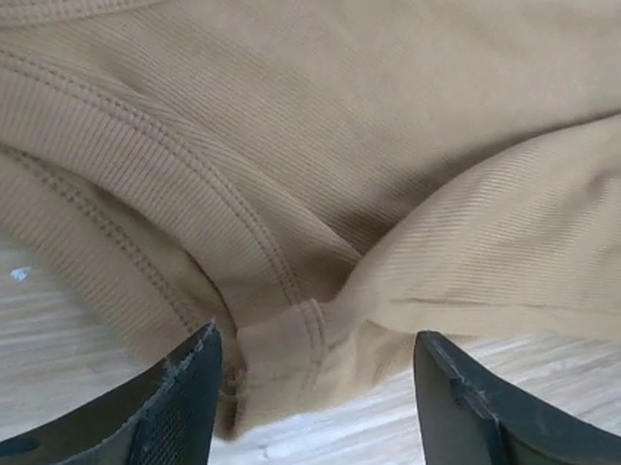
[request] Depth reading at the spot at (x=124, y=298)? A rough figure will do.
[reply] Roughly 0.17 metres.
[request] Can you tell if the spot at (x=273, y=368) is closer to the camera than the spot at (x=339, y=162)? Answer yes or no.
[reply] Yes.
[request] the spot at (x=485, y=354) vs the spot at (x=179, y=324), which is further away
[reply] The spot at (x=485, y=354).
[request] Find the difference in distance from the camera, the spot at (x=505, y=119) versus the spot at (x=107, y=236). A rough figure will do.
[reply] Roughly 0.07 metres.
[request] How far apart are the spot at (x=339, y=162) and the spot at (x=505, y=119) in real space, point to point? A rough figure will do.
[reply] Roughly 0.08 metres.
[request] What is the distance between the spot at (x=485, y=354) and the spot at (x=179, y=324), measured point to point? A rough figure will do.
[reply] Roughly 0.13 metres.
